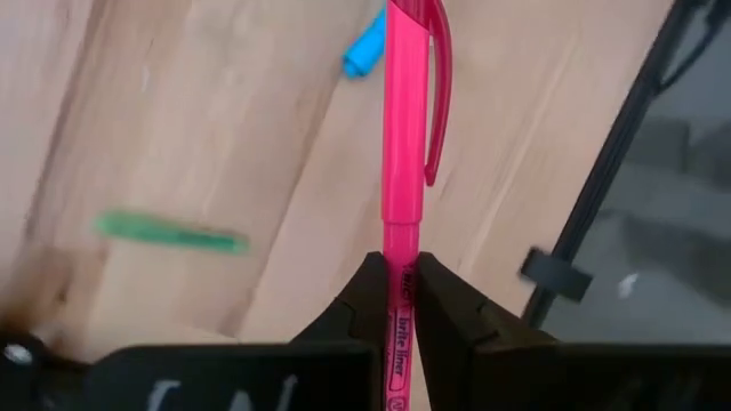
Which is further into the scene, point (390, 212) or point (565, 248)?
point (565, 248)

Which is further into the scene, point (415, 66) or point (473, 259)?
point (473, 259)

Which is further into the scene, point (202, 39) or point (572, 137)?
point (572, 137)

